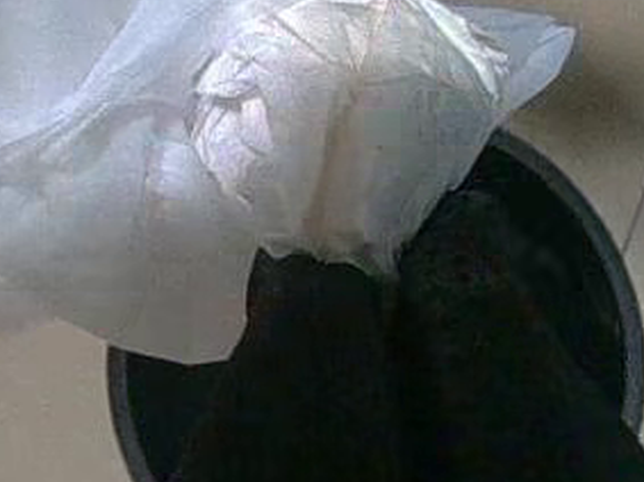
1. Less than 0.2 m from the camera: is that where the crumpled white tissue at (x=246, y=114) is?
yes
2. Estimate the true distance between the point at (x=299, y=139) and the crumpled white tissue at (x=246, y=114).
0.007 m
3. Out of the point at (x=362, y=80) and the point at (x=139, y=330), which one is the farther away?
the point at (x=139, y=330)
4. need distance the point at (x=362, y=80) to the point at (x=624, y=455)
0.043 m
5. If I'm looking through this camera, how far away is the point at (x=167, y=101)?
0.099 m
